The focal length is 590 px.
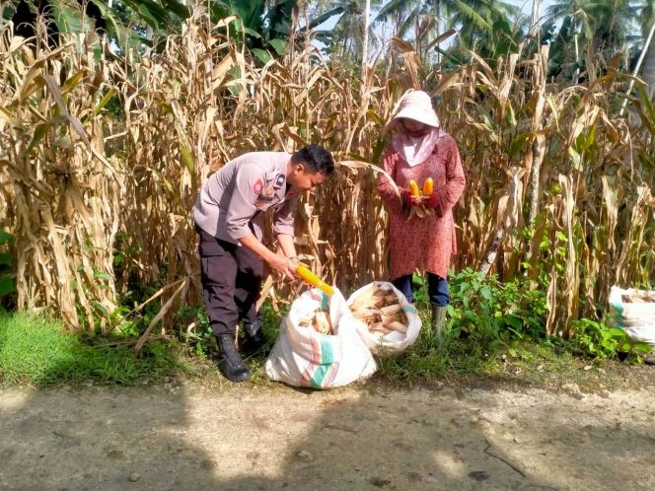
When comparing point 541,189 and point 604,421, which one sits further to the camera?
point 541,189

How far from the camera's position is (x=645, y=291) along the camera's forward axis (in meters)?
3.75

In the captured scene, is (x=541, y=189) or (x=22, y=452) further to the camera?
(x=541, y=189)

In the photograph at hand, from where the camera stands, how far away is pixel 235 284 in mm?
3418

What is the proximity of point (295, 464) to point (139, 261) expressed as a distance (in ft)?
7.16

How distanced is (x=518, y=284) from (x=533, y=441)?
4.80 ft

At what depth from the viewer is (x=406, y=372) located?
131 inches

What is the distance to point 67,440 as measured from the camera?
2.61m

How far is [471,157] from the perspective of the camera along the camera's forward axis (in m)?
4.23

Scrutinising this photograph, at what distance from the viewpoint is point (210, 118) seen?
3430 mm

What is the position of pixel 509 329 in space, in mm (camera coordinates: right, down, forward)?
(1187, 550, 3852)

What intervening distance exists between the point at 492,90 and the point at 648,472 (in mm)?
2442

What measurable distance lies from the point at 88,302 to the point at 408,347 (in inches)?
78.6

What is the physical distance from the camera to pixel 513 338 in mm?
3842

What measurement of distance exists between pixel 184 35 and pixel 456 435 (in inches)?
105

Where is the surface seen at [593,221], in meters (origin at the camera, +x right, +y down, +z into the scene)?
(1.79, -0.16, 3.97)

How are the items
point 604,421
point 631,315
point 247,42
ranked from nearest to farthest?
point 604,421 < point 631,315 < point 247,42

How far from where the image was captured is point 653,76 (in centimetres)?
673

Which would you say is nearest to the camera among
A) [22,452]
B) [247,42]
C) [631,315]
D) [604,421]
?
[22,452]

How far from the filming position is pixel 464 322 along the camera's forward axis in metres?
3.82

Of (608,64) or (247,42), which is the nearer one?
(608,64)

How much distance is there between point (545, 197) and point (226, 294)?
2.32 meters

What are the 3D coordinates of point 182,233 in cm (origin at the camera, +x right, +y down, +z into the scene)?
(-87, -7, 357)
